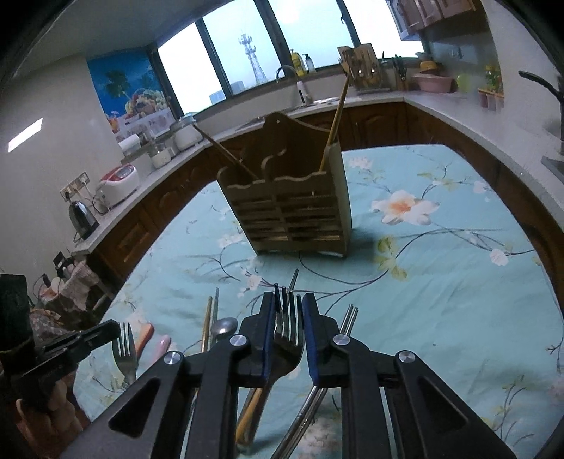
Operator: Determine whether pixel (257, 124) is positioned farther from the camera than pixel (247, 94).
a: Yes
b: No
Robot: b
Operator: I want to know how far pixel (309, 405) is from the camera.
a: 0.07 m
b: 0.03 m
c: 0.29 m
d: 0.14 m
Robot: d
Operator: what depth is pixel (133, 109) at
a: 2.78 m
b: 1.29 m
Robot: b
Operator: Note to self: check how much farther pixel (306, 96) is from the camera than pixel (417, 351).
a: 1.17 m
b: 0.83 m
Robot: a
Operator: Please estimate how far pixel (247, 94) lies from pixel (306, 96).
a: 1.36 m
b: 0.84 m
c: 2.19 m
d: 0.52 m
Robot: d
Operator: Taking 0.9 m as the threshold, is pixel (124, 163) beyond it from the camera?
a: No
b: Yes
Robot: b
